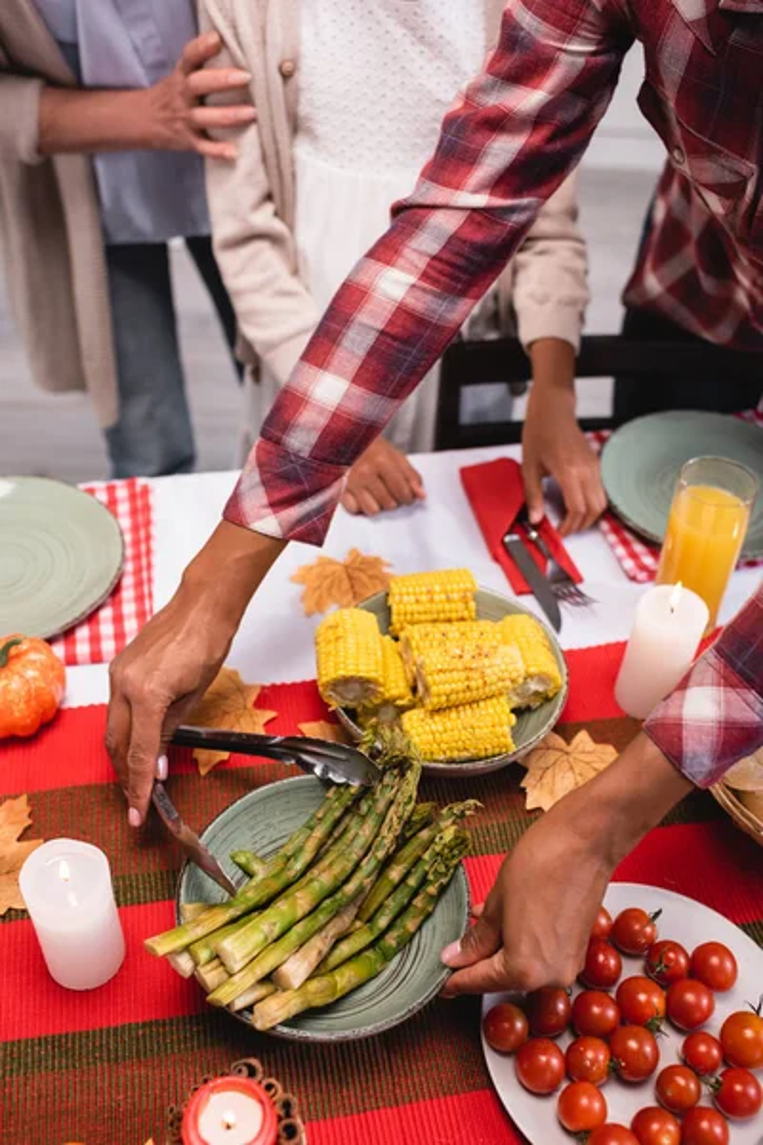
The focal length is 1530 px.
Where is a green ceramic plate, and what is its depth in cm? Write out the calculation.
Location: (378, 993)
Opposite edges: (226, 810), (420, 1008)
Span in pixels = √((420 - 226)² + (1008 - 810)²) = 277 px
True span ≈ 18.3 cm
Depth = focal length · true span / span in pixels = 1530 · 18.3 / 277 = 101.1 cm
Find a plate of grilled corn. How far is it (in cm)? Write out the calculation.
Location: (445, 670)
Opposite edges: (315, 634), (563, 703)
Span in pixels = √((563 - 315)² + (703 - 634)²) = 257 px
True span ≈ 19.0 cm
Depth = focal length · true span / span in pixels = 1530 · 19.0 / 257 = 113.1 cm
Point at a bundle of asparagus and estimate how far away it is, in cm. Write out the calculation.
Location: (325, 899)
Opposite edges: (206, 991), (470, 800)
Span in pixels = √((470 - 206)² + (991 - 800)²) = 326 px
True span ≈ 21.4 cm
Depth = focal length · true span / span in pixels = 1530 · 21.4 / 326 = 100.4 cm
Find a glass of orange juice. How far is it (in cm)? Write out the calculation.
Location: (706, 527)
Opposite edges: (708, 630), (721, 458)
Span in pixels = √((721 - 708)² + (630 - 458)²) = 172 px
True span ≈ 13.8 cm
Depth = focal length · true span / span in pixels = 1530 · 13.8 / 172 = 122.8 cm
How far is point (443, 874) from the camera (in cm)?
101.8
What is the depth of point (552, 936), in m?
0.944
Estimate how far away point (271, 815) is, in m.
1.065
